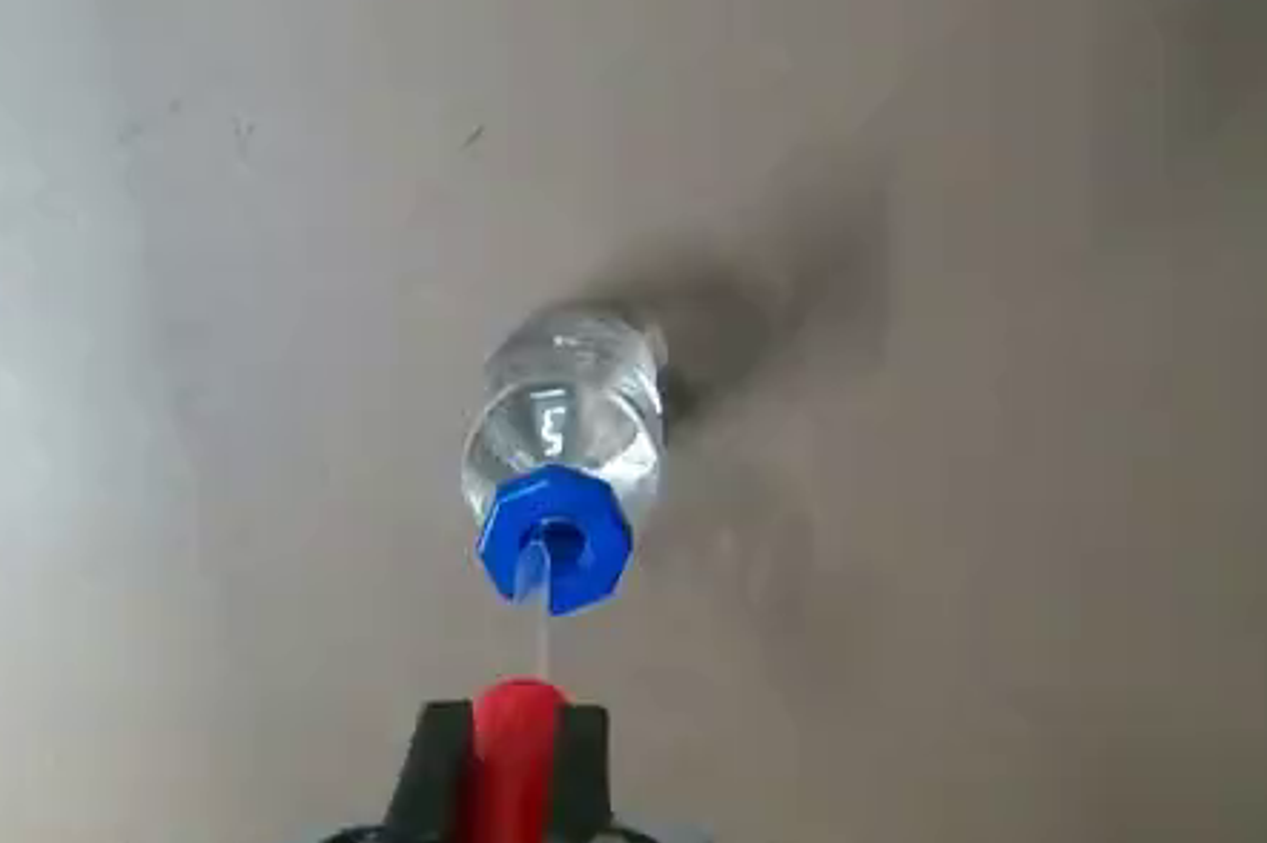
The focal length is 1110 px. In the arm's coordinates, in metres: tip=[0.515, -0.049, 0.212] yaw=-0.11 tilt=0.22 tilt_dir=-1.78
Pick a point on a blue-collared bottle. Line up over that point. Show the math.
Blue-collared bottle: at (563, 428)
Going straight down, the gripper lands at: (562, 383)
Error right in the picture: about 0.001 m
Error up in the picture: about -0.007 m
Picture right, in the arm's axes = (cos(yaw), sin(yaw)) = (cos(-0.11), sin(-0.11)) = (0.994, -0.110)
Picture up, in the arm's axes = (-sin(yaw), cos(yaw)) = (0.110, 0.994)
Move = error right * picture right + error up * picture up = 0.001 * (0.994, -0.110) + (-0.007) * (0.110, 0.994) = (0.000, -0.007) m
Target = tip + move = (0.515, -0.049) + (0.000, -0.007) = (0.515, -0.056) m
Distance to move = sqrt(0.000^2 + (-0.007)^2) = 0.007 m
Already lined up (within 0.02 m)? 0.007 < 0.02, so yes
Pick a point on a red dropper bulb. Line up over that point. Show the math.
Red dropper bulb: at (508, 812)
Going straight down, the gripper lands at: (562, 383)
Error right in the picture: about 0.001 m
Error up in the picture: about 0.009 m (measured parallel to the ground, though from here the point appears below the landing spot)
Picture right, in the arm's axes = (cos(yaw), sin(yaw)) = (cos(-0.11), sin(-0.11)) = (0.994, -0.110)
Picture up, in the arm's axes = (-sin(yaw), cos(yaw)) = (0.110, 0.994)
Move = error right * picture right + error up * picture up = 0.001 * (0.994, -0.110) + 0.009 * (0.110, 0.994) = (0.002, 0.009) m
Target = tip + move = (0.515, -0.049) + (0.002, 0.009) = (0.517, -0.040) m
Distance to move = sqrt(0.002^2 + 0.009^2) = 0.009 m
Already lined up (within 0.02 m)? 0.009 < 0.02, so yes
